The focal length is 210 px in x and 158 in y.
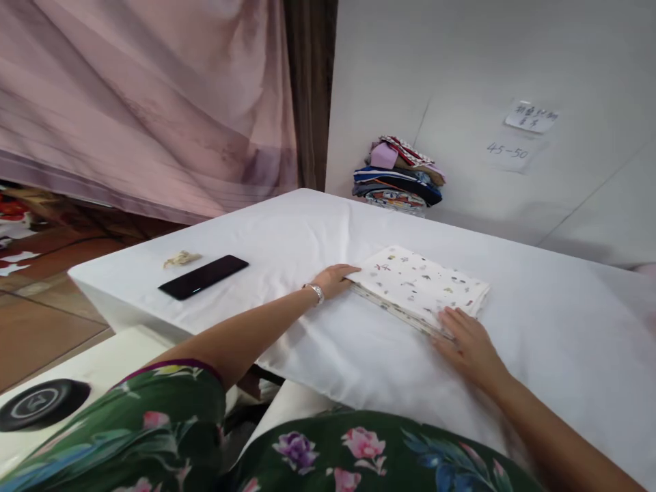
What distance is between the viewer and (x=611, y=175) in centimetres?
76.5

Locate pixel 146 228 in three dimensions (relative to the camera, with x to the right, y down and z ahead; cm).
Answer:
(-110.2, -14.3, 159.3)

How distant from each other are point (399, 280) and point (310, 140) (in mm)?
1629

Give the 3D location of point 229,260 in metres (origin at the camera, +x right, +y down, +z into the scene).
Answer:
(-0.230, 0.046, 0.579)

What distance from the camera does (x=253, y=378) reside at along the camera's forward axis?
91.9 cm

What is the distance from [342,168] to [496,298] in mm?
1163

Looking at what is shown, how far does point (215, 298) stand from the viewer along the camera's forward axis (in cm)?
48.6

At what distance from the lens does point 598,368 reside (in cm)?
32.4

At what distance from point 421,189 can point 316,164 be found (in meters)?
1.040

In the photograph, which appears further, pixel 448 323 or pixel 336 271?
pixel 336 271

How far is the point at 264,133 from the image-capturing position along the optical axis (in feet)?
4.533

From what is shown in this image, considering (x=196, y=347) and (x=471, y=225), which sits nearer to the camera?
(x=196, y=347)

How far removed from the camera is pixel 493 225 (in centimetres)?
117.9

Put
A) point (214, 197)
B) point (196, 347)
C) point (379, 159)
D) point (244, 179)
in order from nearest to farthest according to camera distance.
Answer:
point (196, 347)
point (379, 159)
point (214, 197)
point (244, 179)

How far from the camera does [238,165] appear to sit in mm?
1267

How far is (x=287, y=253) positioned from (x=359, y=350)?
0.364 metres

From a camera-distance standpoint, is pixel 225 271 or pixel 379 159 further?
pixel 379 159

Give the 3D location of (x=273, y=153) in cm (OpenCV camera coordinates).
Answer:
(-30.2, -72.4, 134.8)

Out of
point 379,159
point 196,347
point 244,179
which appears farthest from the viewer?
point 244,179

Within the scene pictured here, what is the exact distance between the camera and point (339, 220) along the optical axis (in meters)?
0.782

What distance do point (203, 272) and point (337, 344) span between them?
1.199 ft

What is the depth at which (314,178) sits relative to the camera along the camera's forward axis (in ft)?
5.919

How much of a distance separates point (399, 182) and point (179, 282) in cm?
94.0
